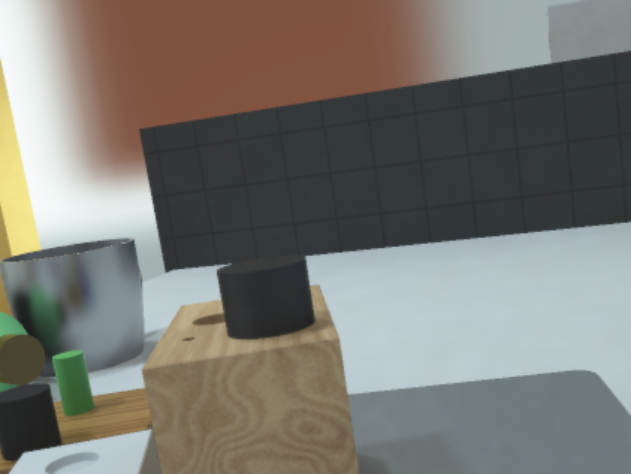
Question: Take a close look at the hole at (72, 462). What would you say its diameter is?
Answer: 0.7 inches

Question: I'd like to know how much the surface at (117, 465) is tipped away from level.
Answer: 0 degrees

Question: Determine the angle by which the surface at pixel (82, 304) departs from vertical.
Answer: 4 degrees

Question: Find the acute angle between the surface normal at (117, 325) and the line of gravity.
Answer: 83 degrees

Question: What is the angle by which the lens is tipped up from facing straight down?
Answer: 84 degrees

